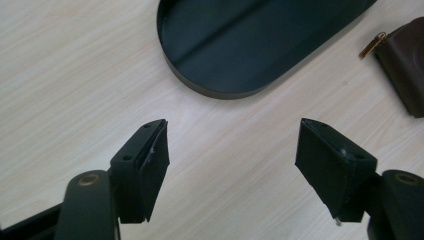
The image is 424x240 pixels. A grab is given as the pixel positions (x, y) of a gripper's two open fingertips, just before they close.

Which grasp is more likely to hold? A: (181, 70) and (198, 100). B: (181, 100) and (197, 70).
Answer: B

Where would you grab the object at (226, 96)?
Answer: [[204, 105], [211, 83]]

